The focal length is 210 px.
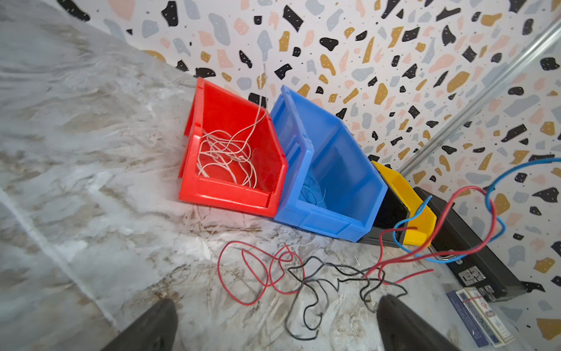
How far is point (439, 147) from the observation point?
812 mm

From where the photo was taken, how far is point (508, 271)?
53.5 centimetres

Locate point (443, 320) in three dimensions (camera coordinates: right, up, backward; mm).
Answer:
(282, -236, -356)

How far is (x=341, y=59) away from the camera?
0.571 meters

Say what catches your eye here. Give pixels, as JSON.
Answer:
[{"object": "red strand", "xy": [461, 191]}, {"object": "yellow bin", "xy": [412, 204]}]

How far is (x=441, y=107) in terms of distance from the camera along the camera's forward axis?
727mm

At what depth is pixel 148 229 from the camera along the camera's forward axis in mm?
200

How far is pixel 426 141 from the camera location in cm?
82.2

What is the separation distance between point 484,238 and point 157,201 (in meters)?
0.867

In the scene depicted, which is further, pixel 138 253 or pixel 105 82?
pixel 105 82

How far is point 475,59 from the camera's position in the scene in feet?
2.101

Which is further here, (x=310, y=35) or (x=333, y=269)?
(x=310, y=35)

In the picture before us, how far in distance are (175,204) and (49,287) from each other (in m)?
0.112

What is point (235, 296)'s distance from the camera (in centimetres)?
20.1

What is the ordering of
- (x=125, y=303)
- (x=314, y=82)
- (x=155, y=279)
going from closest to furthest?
1. (x=125, y=303)
2. (x=155, y=279)
3. (x=314, y=82)

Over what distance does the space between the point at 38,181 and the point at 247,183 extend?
0.700ft

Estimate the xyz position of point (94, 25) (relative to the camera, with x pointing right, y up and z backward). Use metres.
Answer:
(-0.359, 0.269, -0.414)

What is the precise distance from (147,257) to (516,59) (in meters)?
1.037
